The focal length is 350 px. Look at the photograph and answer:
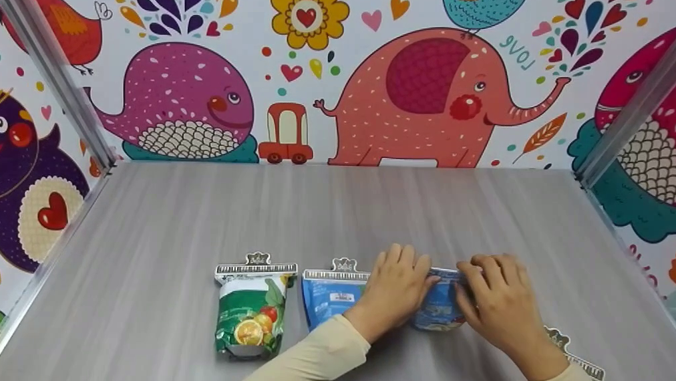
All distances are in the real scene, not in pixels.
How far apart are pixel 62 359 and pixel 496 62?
0.927 meters

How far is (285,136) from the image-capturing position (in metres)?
0.837

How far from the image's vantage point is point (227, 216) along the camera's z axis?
73.1 centimetres

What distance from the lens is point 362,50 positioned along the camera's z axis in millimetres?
699

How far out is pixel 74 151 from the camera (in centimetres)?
77.3

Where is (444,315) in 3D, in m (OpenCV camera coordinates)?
(0.161, 0.190, 0.539)

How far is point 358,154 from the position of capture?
0.876 metres

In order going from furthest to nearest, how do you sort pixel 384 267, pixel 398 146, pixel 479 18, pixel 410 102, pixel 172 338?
1. pixel 398 146
2. pixel 410 102
3. pixel 479 18
4. pixel 172 338
5. pixel 384 267

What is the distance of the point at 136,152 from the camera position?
0.861 metres

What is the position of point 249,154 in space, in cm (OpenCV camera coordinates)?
(-22.6, -9.0, 87.1)

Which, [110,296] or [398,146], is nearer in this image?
[110,296]

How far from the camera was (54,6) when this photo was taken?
61.9cm

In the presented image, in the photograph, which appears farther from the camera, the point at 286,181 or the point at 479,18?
the point at 286,181

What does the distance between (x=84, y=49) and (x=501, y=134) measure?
916 mm

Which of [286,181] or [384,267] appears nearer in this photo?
[384,267]

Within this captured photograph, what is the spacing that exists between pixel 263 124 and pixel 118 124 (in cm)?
35.7

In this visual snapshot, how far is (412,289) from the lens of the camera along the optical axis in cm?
47.1

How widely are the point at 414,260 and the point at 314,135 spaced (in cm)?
44.5

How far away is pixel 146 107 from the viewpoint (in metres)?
0.774

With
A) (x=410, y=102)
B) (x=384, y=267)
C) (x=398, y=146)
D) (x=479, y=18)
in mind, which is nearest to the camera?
(x=384, y=267)

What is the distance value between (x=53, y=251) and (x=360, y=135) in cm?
72.6

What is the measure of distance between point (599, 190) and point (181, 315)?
97.0cm

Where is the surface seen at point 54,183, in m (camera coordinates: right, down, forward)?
(-0.618, -0.016, 0.708)
